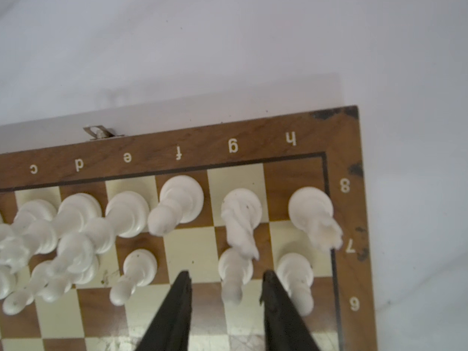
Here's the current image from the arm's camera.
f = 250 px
**Checking alignment with the board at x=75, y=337: does the arm go left or right?**
left

**Estimate the vertical offset, in the gripper frame, from the end-effector axis to the board. I need it in centimetres. Count down as positive.**
5.8

**sideways offset the white plastic pawn at x=140, y=262 vs gripper
I need it in centimetres. Count right as positive.**
-3.8

